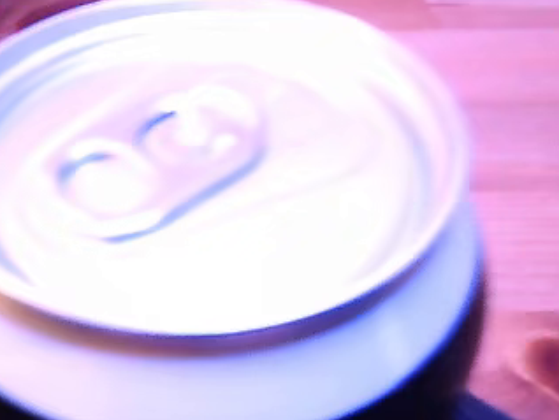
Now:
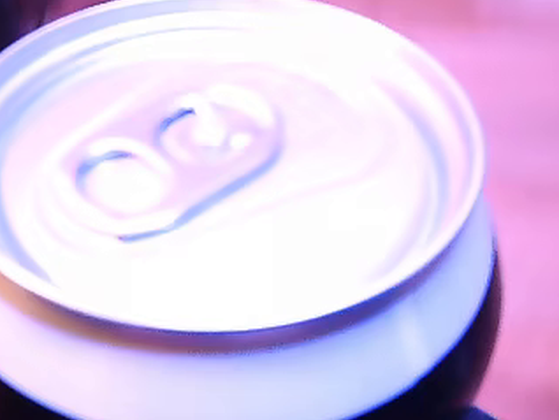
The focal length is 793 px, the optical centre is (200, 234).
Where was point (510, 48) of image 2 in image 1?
[455, 40]
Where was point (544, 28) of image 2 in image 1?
[488, 20]
